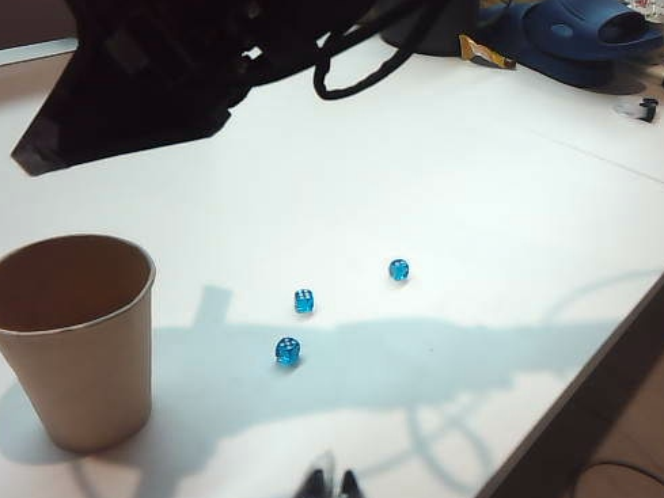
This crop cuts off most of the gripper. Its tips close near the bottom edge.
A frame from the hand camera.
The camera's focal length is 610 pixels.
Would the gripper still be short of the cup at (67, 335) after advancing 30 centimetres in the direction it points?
no
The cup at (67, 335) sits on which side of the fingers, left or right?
Left, no doubt.
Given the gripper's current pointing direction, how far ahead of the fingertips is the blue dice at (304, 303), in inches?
Approx. 11.1 inches.
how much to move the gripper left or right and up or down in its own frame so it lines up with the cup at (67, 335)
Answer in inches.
The in-plane displacement from the gripper axis to the cup at (67, 335) amounts to 5.0 inches to the left and 3.1 inches down.
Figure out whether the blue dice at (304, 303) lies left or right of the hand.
Confirmed: left.
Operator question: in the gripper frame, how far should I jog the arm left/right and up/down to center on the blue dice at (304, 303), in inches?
Move 2.0 inches to the left and 6.1 inches down.
